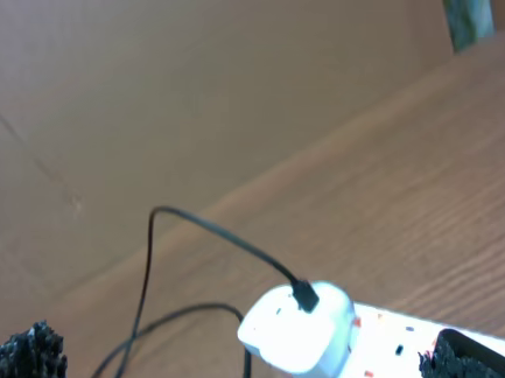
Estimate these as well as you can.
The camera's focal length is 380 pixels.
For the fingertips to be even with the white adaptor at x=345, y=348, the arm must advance 11.8 centimetres.
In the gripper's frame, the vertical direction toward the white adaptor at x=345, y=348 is down.
